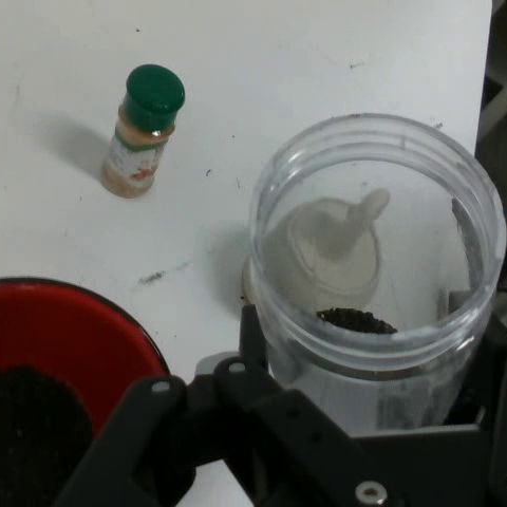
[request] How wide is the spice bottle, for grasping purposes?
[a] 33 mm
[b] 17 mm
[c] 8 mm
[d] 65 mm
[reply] a
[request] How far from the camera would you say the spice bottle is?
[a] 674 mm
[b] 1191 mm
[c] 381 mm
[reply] c
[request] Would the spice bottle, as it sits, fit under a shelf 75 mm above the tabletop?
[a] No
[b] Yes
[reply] a
